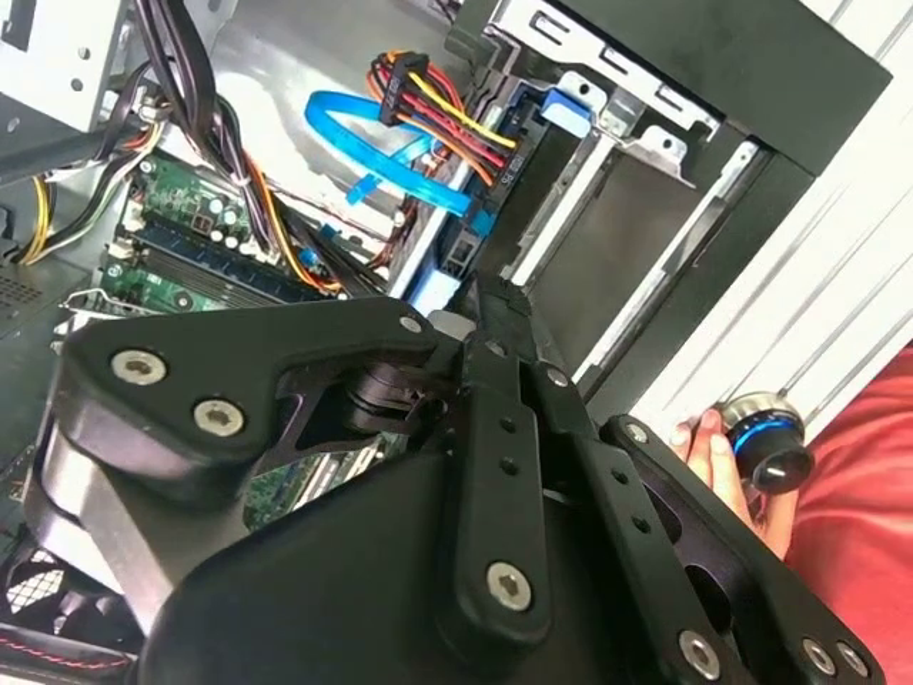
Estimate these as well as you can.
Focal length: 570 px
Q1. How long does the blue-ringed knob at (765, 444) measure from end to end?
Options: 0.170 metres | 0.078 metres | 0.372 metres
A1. 0.078 metres

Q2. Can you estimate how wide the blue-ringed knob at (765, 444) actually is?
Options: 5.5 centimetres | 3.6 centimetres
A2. 5.5 centimetres

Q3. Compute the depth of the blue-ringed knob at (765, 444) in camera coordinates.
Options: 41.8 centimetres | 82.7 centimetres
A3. 41.8 centimetres

